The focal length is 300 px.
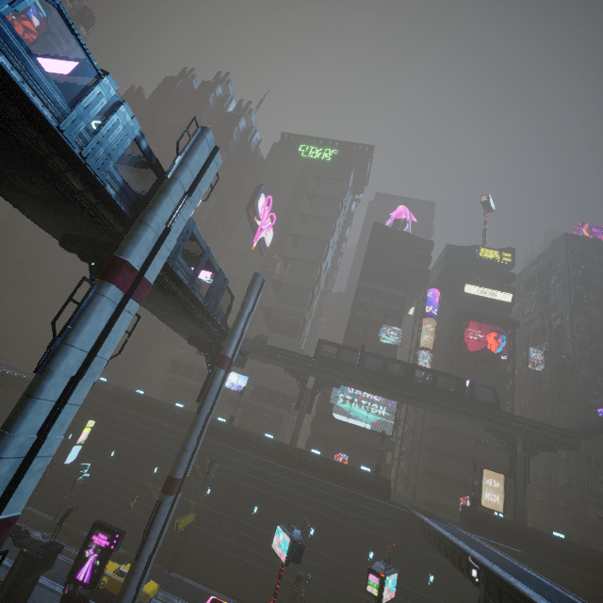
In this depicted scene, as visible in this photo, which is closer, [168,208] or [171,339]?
[168,208]

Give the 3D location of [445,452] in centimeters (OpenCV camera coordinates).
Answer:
(2061, 2169, 4325)

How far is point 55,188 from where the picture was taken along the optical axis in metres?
10.5

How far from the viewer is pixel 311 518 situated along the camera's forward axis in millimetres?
30938

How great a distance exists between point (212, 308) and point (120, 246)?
1089 centimetres

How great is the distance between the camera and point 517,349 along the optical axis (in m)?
61.0

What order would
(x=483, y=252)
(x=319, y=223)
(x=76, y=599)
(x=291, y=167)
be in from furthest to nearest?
(x=291, y=167) > (x=319, y=223) > (x=483, y=252) > (x=76, y=599)

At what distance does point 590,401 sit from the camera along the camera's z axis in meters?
42.6

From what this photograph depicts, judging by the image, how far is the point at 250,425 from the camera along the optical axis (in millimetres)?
49312

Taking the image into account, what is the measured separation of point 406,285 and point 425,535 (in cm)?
3718

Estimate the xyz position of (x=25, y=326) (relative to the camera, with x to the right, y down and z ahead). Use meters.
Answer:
(-54.53, 4.94, 59.66)

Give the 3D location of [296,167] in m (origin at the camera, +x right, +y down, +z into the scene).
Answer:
(-1.28, -33.09, 74.31)

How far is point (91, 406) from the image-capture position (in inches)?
1471

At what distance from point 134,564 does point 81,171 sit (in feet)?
75.3

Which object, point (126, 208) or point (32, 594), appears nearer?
point (126, 208)

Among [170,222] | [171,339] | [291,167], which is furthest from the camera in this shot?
[291,167]

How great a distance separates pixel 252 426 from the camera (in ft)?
162

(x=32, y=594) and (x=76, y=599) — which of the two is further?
(x=32, y=594)

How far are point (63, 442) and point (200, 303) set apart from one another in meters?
31.4

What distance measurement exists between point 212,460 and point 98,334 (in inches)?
988

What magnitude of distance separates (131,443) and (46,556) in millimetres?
15533

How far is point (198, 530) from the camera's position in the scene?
3103 centimetres

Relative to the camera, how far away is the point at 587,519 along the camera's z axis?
37000mm
